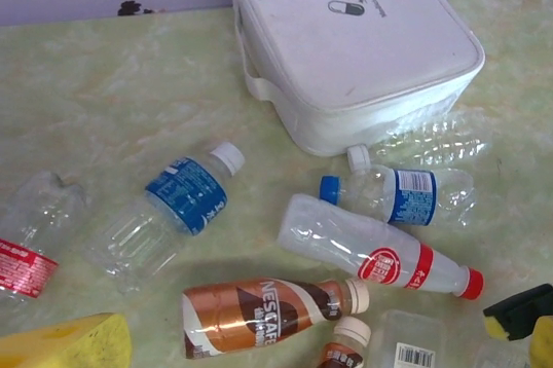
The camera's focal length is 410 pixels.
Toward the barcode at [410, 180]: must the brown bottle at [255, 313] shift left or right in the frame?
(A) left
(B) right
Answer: (B)
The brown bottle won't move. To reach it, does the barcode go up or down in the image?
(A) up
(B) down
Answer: (B)
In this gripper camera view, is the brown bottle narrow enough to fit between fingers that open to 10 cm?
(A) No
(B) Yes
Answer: (B)
